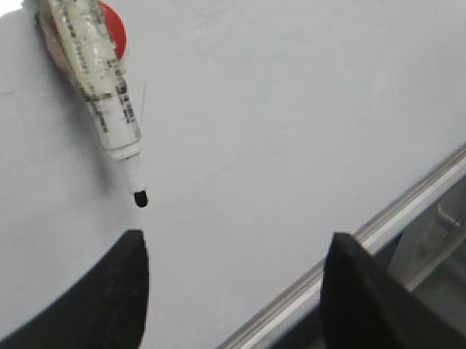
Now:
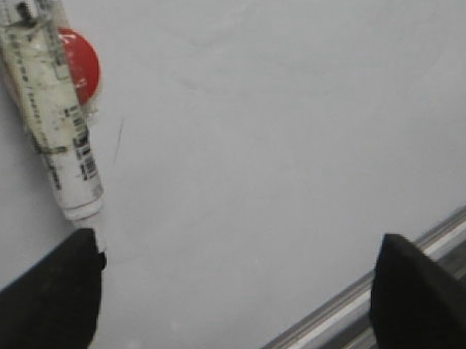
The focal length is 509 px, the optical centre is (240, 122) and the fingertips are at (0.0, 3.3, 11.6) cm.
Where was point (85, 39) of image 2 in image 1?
[112, 10]
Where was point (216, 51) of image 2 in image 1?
[220, 21]
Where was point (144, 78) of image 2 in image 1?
[163, 44]
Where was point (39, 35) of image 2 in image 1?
out of view
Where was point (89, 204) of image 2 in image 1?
[132, 145]
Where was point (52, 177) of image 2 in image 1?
[99, 122]
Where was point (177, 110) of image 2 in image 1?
[192, 72]
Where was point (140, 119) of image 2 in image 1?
[162, 81]
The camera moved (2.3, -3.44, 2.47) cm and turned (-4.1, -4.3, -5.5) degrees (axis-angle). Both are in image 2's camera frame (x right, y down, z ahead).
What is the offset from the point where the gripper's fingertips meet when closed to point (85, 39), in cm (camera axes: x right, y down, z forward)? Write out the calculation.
Match in image 1: (112, 10)
Lens distortion: small
With the camera's turn undone = (112, 10) rotated by (4.1, 4.3, 5.5) degrees = (163, -37)
Disparity in x = 163 - 85 = 78 px
Pixels from centre = 163 - 240 = -77 px
Depth = (focal length * move right - pixels from centre * move ahead) / disparity = (509 * 2.3 - (-77) * 2.47) / 78 = (1170.7 - (-190.19)) / 78 = 1360.89 / 78 = 17.4 cm
Right of the camera = (x - centre x) * depth / focal length = (85 - 240) * 17.4 / 509 = -5.3 cm
Down from the camera = (y - centre y) * depth / focal length = (39 - 122) * 17.4 / 509 = -2.8 cm
Offset = (right, down, depth) - fingertips = (-5.3, -2.8, 17.4) - (0.0, 3.3, 11.6) = (-5.3, -6.1, 5.8) cm
Would the fingertips close on that exact spot? no
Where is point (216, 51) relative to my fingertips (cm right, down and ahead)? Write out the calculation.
Match in image 1: (220, 21)
Lens distortion: small
With the camera's turn undone = (220, 21) rotated by (4.1, 4.3, 5.5) degrees = (270, -17)
Disparity in y = -17 - 51 = -68 px
Pixels from centre = -17 - 122 = -139 px
Depth = (focal length * move down - pixels from centre * move ahead) / disparity = (509 * (-3.44) - (-139) * 2.47) / (-68) = (-1750.96 - (-343.33)) / (-68) = -1407.63 / (-68) = 20.7 cm
Right of the camera = (x - centre x) * depth / focal length = (216 - 240) * 20.7 / 509 = -1.0 cm
Down from the camera = (y - centre y) * depth / focal length = (51 - 122) * 20.7 / 509 = -2.9 cm
Offset = (right, down, depth) - fingertips = (-1.0, -2.9, 20.7) - (0.0, 3.3, 11.6) = (-1.0, -6.2, 9.1) cm
Would the fingertips close on that exact spot? no
